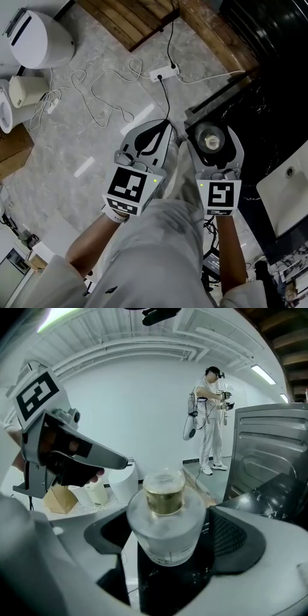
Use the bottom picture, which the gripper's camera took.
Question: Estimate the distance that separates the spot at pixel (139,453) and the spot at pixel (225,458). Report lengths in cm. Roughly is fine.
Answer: Looks like 202 cm.

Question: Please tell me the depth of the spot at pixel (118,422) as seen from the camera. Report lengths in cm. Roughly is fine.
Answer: It's about 156 cm away.

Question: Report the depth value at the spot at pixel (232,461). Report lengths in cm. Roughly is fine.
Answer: Close to 53 cm.

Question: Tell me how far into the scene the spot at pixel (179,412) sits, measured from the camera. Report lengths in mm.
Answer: About 1565 mm from the camera.

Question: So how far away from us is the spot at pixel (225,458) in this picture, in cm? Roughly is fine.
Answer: 183 cm or so.

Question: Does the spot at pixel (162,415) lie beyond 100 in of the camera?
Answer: nope

